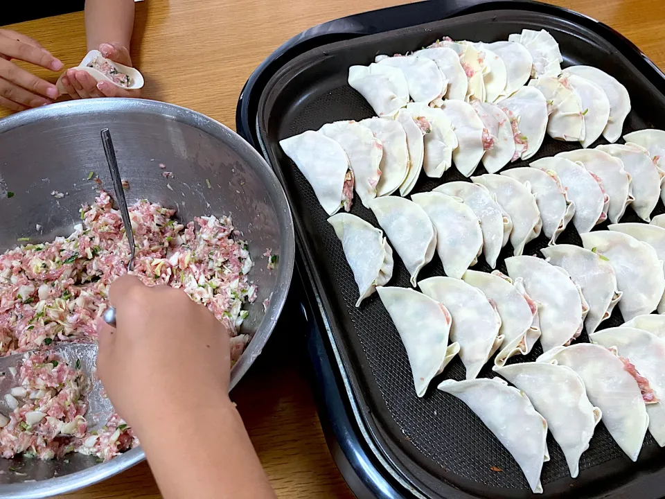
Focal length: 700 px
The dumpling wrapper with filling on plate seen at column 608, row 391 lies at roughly 478 mm from the camera.
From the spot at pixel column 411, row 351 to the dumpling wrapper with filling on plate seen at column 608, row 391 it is 137 mm.
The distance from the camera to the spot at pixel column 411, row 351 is 487 mm.
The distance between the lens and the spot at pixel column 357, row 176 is 561 mm.
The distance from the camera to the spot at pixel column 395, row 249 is 542 mm.
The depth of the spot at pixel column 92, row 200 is 531 mm.
